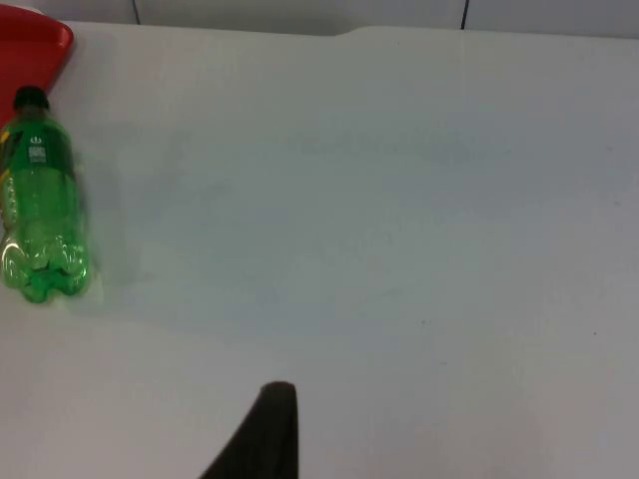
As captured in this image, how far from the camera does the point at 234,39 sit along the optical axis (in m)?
0.716

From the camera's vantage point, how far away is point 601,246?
511 millimetres

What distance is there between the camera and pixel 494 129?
61.0 cm

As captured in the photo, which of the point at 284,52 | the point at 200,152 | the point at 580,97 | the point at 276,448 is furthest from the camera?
the point at 284,52

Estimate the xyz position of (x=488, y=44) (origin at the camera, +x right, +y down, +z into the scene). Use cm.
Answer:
(19.6, -24.5, 70.7)

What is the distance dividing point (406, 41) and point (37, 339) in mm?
510

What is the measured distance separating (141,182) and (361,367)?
0.274 m

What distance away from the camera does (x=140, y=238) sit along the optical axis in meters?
0.519

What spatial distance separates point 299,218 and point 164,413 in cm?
20.3

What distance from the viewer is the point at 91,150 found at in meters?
0.591

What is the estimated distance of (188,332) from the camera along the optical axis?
1.502 feet

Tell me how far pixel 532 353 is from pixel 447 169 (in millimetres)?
202

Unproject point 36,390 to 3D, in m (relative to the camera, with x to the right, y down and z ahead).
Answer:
(-0.197, 0.094, 0.429)

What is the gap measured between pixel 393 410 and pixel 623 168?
337 millimetres

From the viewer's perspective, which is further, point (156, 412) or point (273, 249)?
point (273, 249)

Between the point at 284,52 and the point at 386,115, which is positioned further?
the point at 284,52

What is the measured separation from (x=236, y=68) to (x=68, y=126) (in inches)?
7.43

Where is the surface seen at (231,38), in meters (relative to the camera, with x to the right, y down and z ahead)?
(-0.102, -0.256, 0.718)

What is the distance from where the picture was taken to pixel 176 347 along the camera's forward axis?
450 mm

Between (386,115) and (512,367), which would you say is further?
(386,115)

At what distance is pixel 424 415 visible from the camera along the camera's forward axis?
0.415m

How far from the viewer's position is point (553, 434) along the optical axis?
40.6cm

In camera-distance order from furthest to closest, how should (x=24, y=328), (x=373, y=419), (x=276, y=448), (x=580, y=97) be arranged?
(x=580, y=97) > (x=24, y=328) > (x=373, y=419) > (x=276, y=448)
